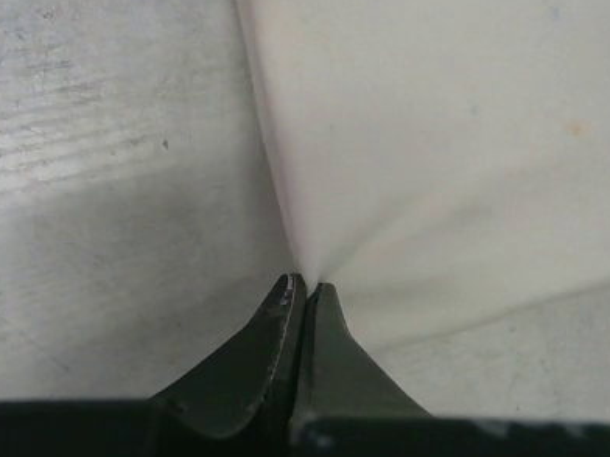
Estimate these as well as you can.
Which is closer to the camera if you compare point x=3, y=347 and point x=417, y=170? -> Point x=3, y=347 is in front.
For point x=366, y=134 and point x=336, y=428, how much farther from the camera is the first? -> by 151 mm
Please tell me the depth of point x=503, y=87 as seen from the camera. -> Roughly 200 mm.
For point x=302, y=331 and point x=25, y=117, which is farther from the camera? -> Looks like point x=25, y=117.
